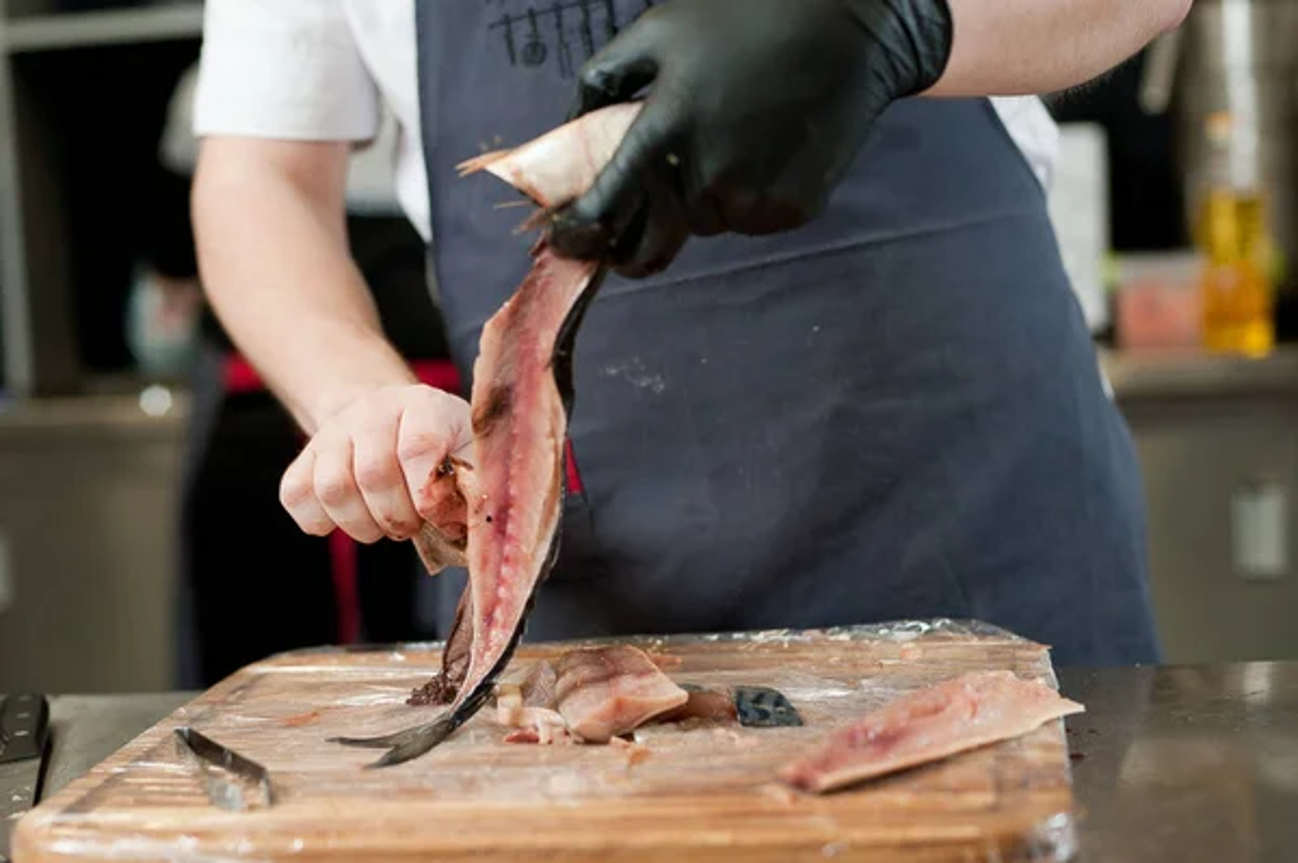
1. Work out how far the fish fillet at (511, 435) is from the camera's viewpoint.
The fish fillet at (511, 435) is at a depth of 1.31m.
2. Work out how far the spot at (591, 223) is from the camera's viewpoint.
The spot at (591, 223) is at a depth of 1.21m.
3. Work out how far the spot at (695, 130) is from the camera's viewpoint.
The spot at (695, 130) is at a depth of 1.21m.
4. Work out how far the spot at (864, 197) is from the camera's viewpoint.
The spot at (864, 197) is at a depth of 1.59m.
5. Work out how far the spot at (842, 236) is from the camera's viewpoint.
The spot at (842, 236) is at a depth of 1.58m.
